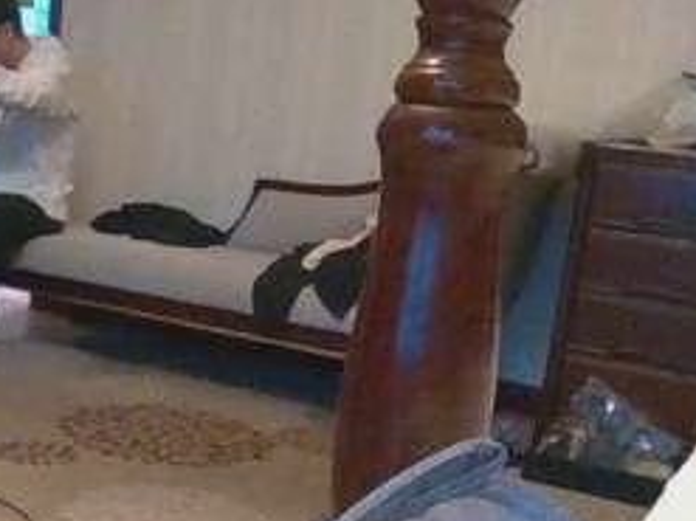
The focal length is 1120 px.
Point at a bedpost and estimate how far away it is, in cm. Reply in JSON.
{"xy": [418, 390], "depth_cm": 68.1}
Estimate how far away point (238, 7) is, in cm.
395.3
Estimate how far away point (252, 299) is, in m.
3.272
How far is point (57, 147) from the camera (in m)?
3.658
